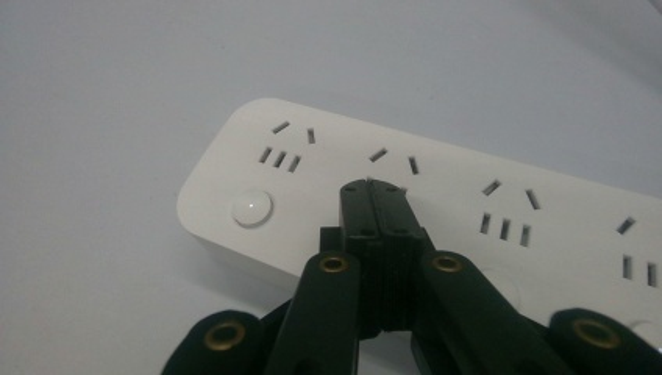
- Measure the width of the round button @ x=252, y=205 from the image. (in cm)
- 1.5 cm
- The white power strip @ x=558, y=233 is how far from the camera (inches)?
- 4.4 in.
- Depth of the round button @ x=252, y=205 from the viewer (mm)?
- About 123 mm from the camera.
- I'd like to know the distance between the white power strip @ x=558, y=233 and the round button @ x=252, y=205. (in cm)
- Straight line: 10.4 cm.
